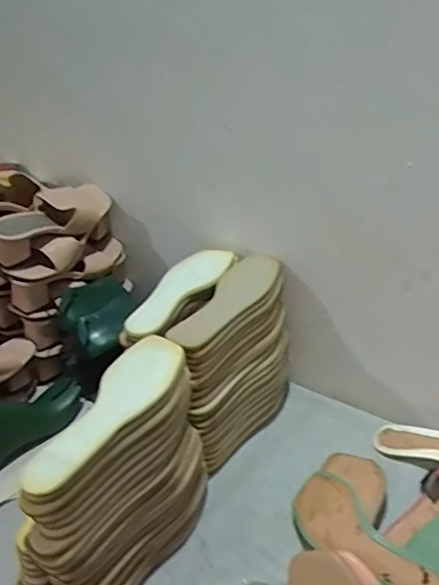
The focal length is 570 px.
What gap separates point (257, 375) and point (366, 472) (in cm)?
20.9

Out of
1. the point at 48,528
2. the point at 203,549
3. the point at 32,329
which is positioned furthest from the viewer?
the point at 32,329

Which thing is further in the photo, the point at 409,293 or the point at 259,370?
the point at 259,370

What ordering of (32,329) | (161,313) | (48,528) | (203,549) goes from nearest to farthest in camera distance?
(48,528), (203,549), (161,313), (32,329)

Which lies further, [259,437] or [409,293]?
[259,437]

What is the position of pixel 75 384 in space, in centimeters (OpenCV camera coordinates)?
(-24.6, 15.8, 96.8)

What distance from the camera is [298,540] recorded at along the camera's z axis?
73.6 cm

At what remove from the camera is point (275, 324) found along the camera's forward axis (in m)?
0.862

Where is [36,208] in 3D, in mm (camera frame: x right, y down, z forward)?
(-329, -151, 1024)

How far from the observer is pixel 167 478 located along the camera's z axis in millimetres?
680

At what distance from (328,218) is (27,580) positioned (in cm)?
60.3

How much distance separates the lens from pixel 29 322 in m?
0.995

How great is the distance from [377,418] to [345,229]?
33.4cm

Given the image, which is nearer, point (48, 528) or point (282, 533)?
point (48, 528)

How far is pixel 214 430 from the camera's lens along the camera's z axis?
808mm

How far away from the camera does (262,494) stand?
2.597ft

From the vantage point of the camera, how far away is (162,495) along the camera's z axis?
0.681 m

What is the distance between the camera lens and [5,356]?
94.4 centimetres

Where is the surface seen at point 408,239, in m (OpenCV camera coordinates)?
(0.246, -0.069, 0.736)

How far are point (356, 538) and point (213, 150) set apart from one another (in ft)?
1.859

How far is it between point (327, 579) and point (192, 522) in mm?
205

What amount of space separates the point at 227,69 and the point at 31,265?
461 millimetres

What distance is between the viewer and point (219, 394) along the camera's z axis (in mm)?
797
